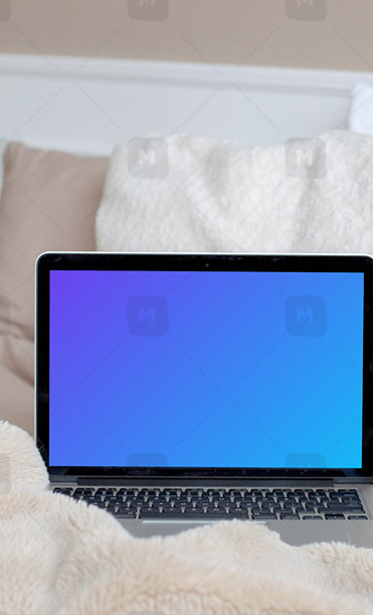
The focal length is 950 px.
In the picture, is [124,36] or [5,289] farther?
[124,36]

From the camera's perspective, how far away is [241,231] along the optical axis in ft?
3.89

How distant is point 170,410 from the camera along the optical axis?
37.9 inches

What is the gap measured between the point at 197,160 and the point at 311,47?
0.64 metres

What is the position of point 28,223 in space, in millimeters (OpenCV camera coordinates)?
(-230, -123, 1404)

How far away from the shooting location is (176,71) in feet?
6.20

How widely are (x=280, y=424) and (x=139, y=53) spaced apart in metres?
1.18

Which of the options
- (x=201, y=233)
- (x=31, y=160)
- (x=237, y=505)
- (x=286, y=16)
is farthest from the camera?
(x=286, y=16)

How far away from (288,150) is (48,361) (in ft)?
1.50

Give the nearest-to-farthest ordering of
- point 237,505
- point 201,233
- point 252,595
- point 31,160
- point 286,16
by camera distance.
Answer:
point 252,595 < point 237,505 < point 201,233 < point 31,160 < point 286,16

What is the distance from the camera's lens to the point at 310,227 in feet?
3.81

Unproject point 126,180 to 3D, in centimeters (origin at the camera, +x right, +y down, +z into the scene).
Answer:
(-8, -17, 128)

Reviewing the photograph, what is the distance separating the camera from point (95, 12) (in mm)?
1957

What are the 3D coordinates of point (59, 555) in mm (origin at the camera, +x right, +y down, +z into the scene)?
(-82, 162, 624)

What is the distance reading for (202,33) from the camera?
1.88m

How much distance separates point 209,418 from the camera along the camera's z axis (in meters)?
0.96

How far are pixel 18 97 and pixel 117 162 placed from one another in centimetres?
83

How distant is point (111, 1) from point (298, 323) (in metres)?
1.19

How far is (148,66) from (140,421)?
1.12 m

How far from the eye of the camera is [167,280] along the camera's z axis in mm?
993

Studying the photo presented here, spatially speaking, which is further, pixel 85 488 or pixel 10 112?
pixel 10 112

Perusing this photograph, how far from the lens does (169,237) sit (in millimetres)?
1217

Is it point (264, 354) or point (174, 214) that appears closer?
point (264, 354)
